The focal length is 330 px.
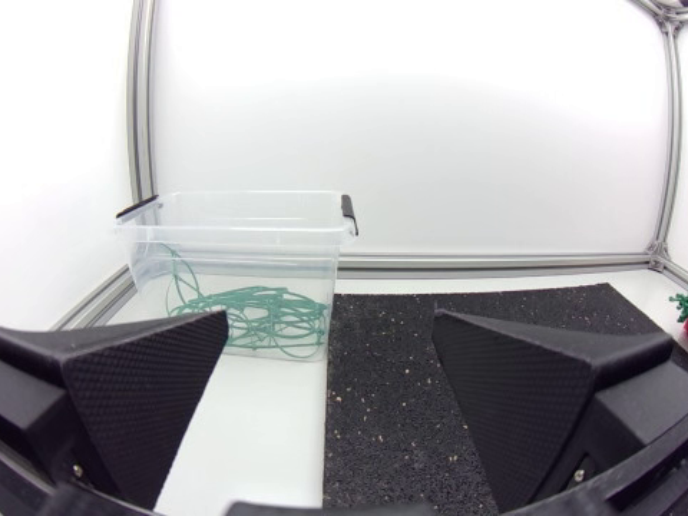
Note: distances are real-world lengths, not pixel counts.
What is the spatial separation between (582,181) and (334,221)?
60.0 cm

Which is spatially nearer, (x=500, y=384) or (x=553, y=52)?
(x=500, y=384)

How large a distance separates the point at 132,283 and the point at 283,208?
1.010 ft

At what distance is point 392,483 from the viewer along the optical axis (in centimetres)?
22.0

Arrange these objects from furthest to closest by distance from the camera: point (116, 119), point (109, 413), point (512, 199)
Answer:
point (512, 199) > point (116, 119) > point (109, 413)

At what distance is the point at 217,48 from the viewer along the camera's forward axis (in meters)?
0.473

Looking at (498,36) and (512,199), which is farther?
(512,199)

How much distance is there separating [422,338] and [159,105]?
61.7cm

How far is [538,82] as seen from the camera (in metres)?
0.506

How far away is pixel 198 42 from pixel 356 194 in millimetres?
426

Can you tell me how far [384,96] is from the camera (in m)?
0.524

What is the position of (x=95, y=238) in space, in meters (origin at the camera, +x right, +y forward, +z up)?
(-0.406, 0.419, 0.024)

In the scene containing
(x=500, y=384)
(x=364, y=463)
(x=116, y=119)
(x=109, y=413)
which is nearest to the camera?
(x=109, y=413)

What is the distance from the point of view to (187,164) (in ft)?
1.828

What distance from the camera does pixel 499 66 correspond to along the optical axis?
1.633 feet

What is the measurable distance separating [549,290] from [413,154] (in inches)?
14.54

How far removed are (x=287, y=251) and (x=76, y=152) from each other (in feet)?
1.246

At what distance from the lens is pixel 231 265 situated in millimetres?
319

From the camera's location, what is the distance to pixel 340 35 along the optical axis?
0.476 m

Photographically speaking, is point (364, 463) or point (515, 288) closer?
point (364, 463)

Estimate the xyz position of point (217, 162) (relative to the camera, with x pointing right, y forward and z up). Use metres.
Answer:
(-0.238, 0.559, 0.177)

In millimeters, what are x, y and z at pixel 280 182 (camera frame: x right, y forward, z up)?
(-117, 580, 138)

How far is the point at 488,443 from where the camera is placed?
7.3 centimetres
